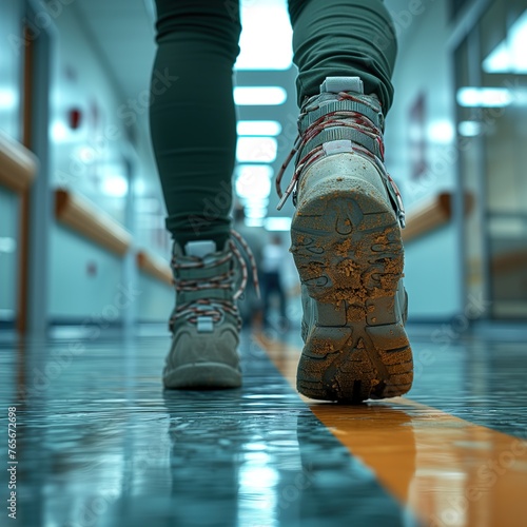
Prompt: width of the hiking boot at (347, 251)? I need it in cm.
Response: Around 9.9 centimetres, I'd say.

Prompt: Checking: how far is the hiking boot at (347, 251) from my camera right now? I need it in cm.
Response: It's about 107.0 centimetres away.

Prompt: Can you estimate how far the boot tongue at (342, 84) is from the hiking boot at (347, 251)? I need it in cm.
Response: The distance is about 18.4 centimetres.

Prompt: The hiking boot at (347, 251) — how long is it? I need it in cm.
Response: around 29.6 centimetres

